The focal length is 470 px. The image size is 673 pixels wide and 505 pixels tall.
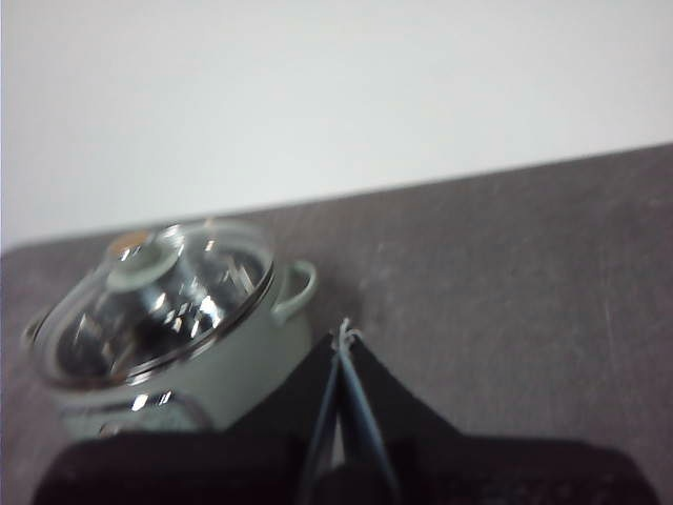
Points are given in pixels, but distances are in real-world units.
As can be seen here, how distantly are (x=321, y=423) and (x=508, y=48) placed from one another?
2.271ft

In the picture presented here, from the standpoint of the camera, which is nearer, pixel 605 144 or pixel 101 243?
pixel 605 144

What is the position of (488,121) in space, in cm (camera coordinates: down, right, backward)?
(-19.8, 21.9, -72.7)

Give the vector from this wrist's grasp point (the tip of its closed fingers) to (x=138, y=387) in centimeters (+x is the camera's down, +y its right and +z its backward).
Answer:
(7.5, -15.9, -24.1)

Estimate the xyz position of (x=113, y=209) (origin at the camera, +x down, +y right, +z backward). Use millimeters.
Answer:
(-81, -460, -944)

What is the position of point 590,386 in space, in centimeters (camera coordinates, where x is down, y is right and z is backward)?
(11.7, 21.2, -41.2)

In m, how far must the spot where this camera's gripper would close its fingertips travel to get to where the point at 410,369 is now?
0.369

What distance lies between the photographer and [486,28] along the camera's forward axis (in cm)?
65.0

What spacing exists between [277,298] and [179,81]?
506mm

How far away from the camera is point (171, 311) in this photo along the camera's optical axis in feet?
1.683

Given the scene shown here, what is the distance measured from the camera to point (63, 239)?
987mm

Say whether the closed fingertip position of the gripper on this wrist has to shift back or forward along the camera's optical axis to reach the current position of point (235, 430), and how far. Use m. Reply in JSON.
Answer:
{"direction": "back", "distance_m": 0.044}

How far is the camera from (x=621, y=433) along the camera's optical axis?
37.2cm

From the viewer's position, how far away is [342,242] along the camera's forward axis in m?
0.708

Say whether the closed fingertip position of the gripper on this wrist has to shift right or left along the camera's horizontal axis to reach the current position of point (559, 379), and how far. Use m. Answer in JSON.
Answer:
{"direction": "right", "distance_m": 0.191}

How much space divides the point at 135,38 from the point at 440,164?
518mm

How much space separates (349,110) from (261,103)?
144 millimetres

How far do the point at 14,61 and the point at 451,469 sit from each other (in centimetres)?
98.7

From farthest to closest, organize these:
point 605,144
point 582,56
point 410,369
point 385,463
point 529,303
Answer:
1. point 605,144
2. point 582,56
3. point 529,303
4. point 410,369
5. point 385,463

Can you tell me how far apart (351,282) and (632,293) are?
0.315m

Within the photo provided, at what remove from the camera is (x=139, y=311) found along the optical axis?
1.661ft

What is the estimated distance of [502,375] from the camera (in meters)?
0.444

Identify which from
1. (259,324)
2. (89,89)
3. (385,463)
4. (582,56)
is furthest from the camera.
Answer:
(89,89)

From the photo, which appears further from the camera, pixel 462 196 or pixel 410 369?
pixel 462 196

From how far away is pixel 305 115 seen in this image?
766 millimetres

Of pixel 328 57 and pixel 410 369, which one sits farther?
pixel 328 57

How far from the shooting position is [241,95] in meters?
0.762
